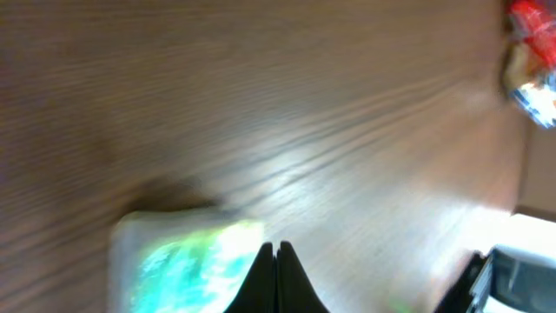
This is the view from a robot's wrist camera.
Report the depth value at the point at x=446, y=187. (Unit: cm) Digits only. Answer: 34.9
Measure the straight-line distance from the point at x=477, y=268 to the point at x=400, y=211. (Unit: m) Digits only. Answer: 0.332
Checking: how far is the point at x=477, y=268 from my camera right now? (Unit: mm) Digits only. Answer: 478
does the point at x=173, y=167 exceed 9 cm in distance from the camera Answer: Yes
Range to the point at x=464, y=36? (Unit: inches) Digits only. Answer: 12.3
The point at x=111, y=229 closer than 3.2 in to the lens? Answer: No
